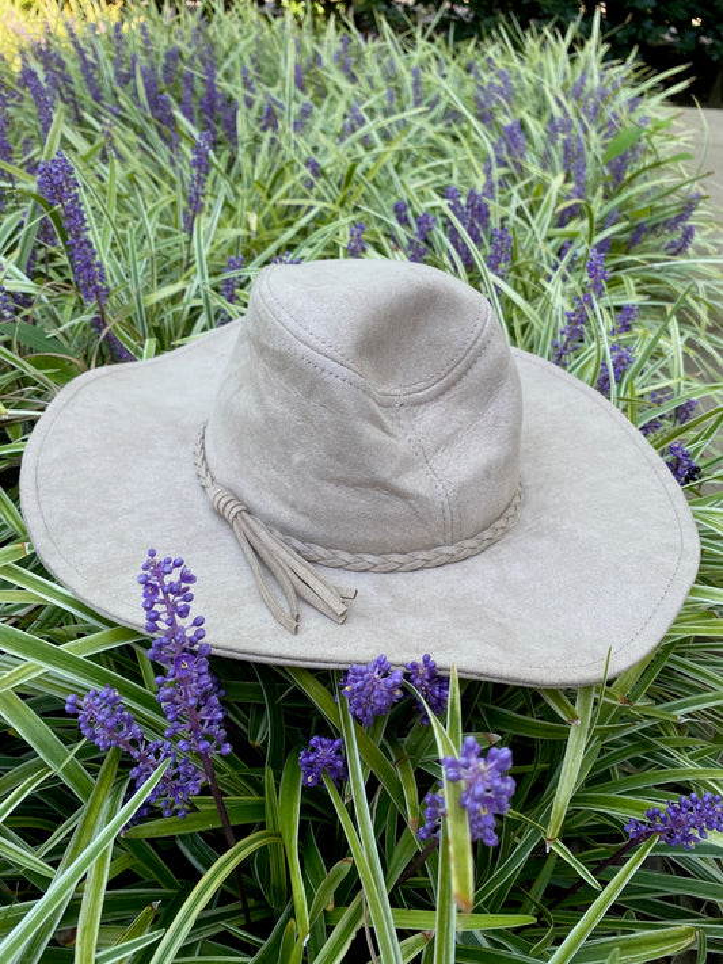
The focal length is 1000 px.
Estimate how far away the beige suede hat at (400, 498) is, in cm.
45.4
